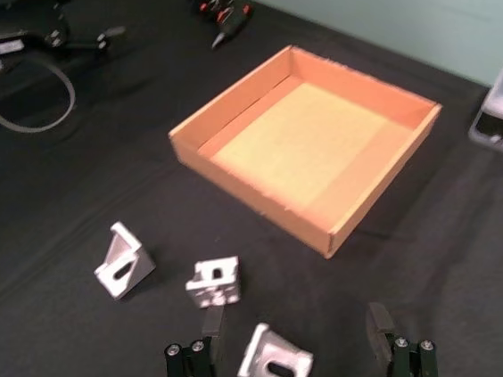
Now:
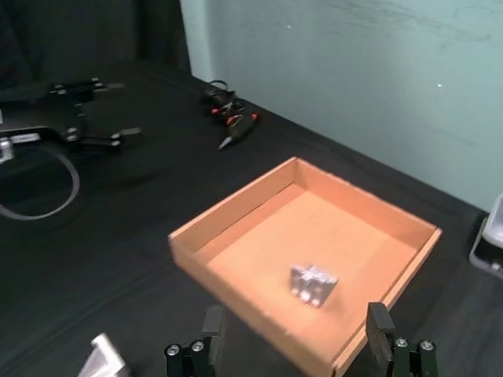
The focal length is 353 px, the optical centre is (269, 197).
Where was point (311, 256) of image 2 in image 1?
[310, 143]
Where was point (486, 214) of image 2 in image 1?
[489, 88]
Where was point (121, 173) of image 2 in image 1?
[116, 81]
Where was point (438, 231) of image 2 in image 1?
[437, 106]
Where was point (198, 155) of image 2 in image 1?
[191, 56]
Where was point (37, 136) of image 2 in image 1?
[20, 44]
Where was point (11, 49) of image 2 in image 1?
out of view
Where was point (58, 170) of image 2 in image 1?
[54, 84]
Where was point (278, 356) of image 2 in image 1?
[282, 232]
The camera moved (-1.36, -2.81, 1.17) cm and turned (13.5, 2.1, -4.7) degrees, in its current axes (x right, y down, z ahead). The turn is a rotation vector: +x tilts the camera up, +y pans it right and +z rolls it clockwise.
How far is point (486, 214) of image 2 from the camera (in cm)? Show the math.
In image 1: (489, 88)
Lens distortion: small
With the camera's turn undone = (489, 88) rotated by (-13.5, -2.1, 4.7) degrees = (468, 192)
Disparity in y = 192 - 214 = -22 px
Pixels from centre = 192 - 197 = -5 px
Depth = (focal length · move down - pixels from centre · move ahead) / disparity = (353 · (-2.81) - (-5) · 1.17) / (-22) = (-991.93 - (-5.85)) / (-22) = -986.08 / (-22) = 44.8 cm
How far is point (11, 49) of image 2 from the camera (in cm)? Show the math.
In image 1: out of view, so can't triangulate
Estimated depth ≈ 73.8 cm
